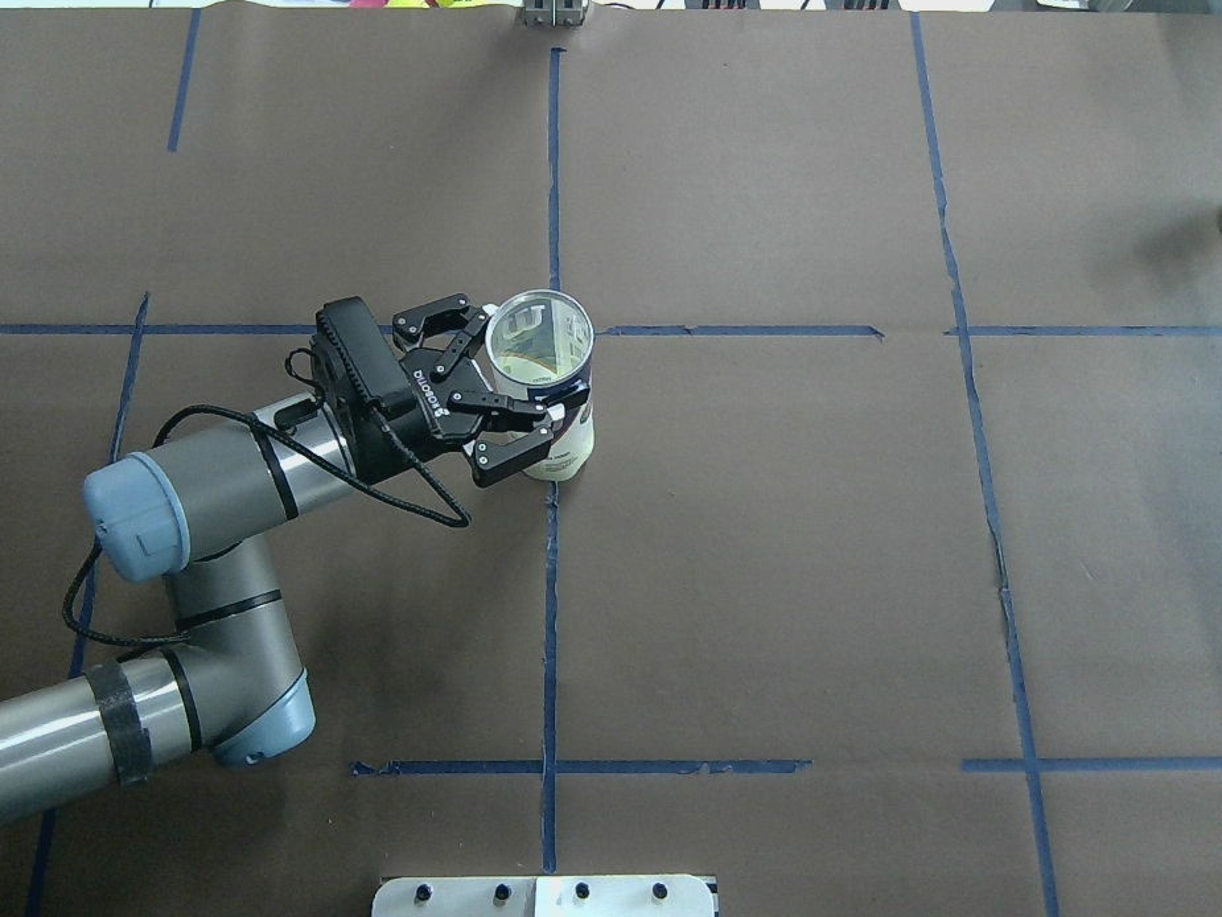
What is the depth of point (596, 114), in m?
0.99
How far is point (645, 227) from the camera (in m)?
0.94
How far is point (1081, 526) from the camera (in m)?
0.83
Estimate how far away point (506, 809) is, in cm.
74.2
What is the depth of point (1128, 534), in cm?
82.7
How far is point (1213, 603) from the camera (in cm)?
80.8
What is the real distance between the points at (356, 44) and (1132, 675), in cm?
99.0
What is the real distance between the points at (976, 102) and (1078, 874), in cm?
75.5
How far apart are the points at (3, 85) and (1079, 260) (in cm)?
114.3
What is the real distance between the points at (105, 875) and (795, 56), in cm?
102.5
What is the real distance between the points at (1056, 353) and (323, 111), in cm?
78.5
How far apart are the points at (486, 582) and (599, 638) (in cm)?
11.0
